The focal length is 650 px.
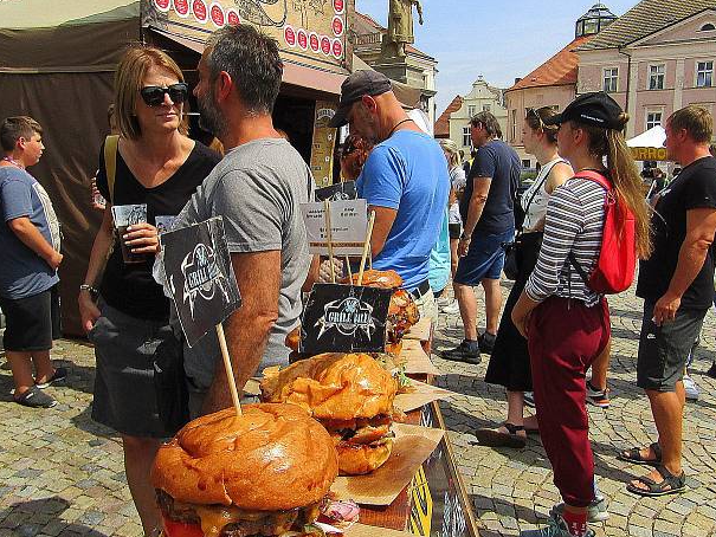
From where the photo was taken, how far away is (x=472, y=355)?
6899 mm

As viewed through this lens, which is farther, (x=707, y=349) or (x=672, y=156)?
(x=707, y=349)

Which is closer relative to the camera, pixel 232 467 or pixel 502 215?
pixel 232 467

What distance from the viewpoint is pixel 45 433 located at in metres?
4.74

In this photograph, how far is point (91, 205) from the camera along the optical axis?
686 centimetres

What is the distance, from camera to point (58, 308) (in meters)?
6.03

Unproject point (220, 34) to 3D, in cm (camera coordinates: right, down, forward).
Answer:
(-45, -76, 214)

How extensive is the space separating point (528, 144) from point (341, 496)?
4.21 metres

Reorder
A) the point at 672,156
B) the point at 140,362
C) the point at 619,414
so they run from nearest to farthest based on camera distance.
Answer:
1. the point at 140,362
2. the point at 672,156
3. the point at 619,414

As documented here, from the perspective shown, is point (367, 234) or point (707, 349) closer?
point (367, 234)

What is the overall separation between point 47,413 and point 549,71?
65.9m

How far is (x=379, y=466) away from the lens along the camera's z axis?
6.67 feet

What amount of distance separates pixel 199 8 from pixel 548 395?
17.6 ft

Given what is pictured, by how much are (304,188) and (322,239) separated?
1.47ft

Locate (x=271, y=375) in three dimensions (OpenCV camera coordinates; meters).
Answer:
(-0.28, 0.35, 2.09)

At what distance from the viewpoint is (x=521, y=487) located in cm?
419

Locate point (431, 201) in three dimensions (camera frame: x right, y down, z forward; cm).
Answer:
(40, -36, 361)

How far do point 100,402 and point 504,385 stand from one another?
315 centimetres

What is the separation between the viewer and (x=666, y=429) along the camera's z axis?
418 cm

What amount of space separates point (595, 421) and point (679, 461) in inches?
46.8

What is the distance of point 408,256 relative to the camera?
12.0 ft

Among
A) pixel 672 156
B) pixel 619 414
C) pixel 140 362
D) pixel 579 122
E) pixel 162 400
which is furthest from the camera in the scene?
pixel 619 414

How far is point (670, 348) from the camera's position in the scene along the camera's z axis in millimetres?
4194
